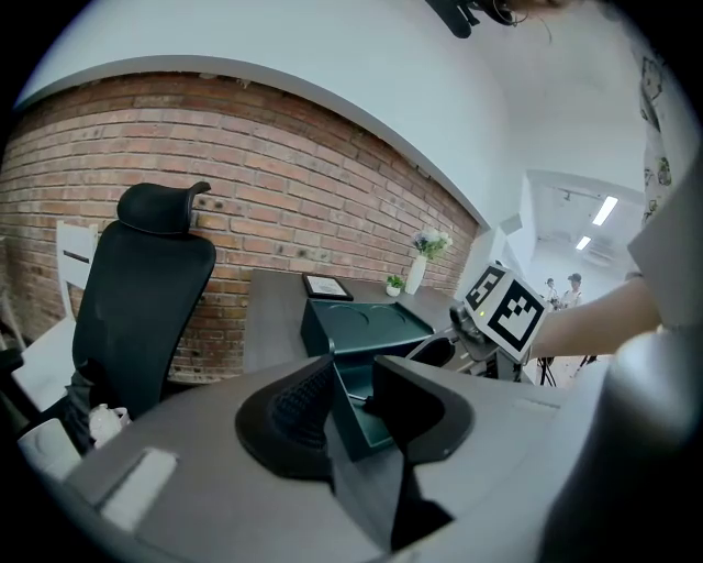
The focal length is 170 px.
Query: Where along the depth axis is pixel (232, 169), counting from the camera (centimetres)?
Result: Approx. 42.4 centimetres.
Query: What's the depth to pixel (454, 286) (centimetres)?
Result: Approx. 143.7 centimetres.
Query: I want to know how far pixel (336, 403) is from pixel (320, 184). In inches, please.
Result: Approx. 26.5 inches.
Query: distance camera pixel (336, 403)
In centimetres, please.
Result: Approx. 16.9 centimetres.
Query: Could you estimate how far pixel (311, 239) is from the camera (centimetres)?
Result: Approx. 65.3 centimetres.
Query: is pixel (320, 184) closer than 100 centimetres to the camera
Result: Yes.
